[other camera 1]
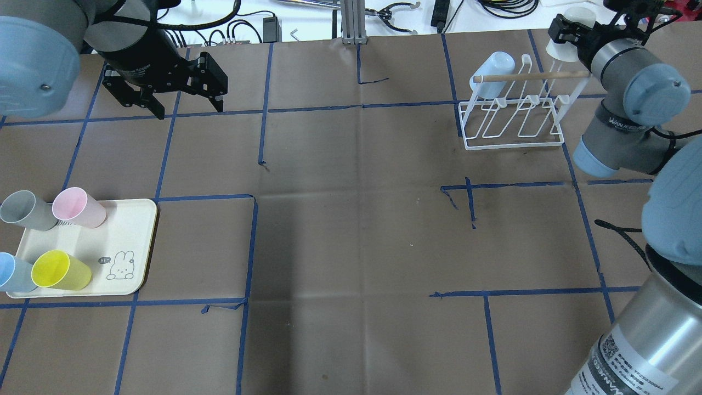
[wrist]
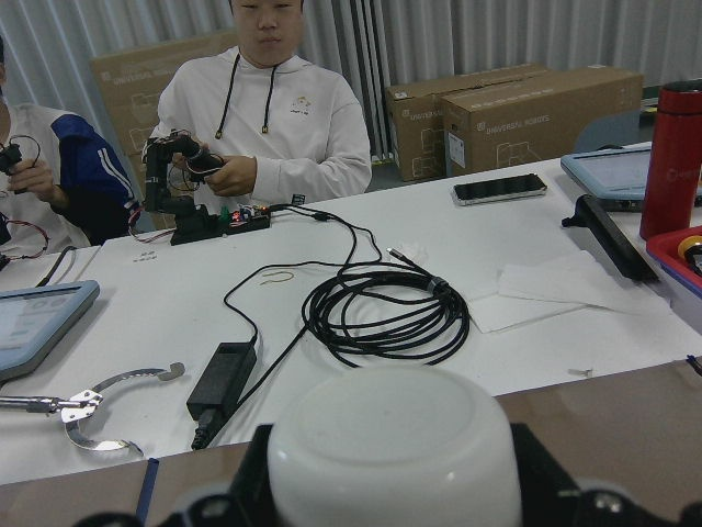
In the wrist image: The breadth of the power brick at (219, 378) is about 2.1 inches.
